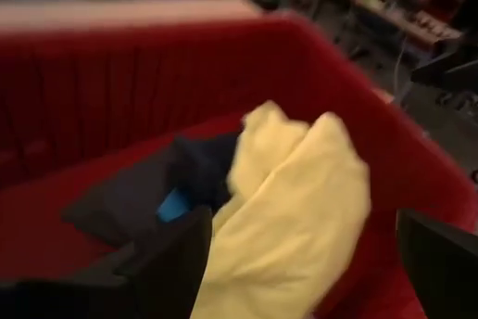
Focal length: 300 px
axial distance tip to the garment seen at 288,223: 6 in
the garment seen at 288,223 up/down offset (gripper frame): down by 3 in
